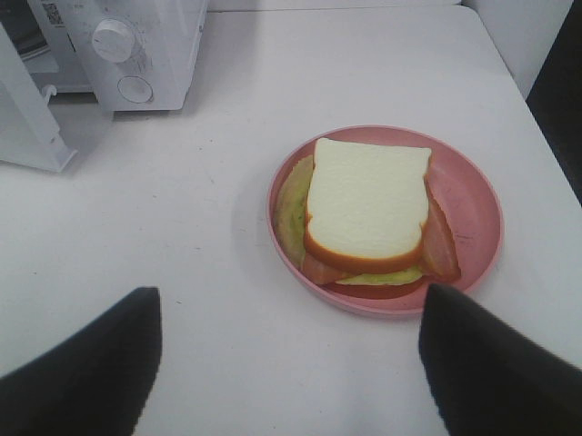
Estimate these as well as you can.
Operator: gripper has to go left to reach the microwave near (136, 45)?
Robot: yep
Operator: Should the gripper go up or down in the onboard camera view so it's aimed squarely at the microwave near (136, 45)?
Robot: up
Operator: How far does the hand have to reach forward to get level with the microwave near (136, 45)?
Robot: about 382 mm
